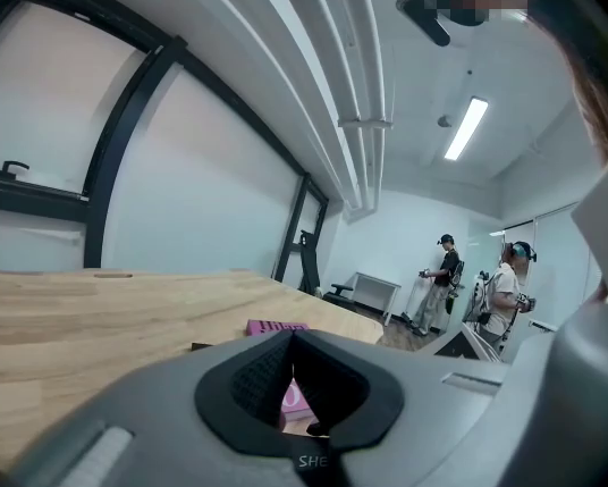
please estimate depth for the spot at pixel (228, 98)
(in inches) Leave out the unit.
32.7

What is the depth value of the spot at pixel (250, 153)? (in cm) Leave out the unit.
119.9

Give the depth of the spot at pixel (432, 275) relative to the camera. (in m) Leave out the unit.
2.542

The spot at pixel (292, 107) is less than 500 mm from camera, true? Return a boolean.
false

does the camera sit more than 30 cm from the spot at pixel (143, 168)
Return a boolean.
true

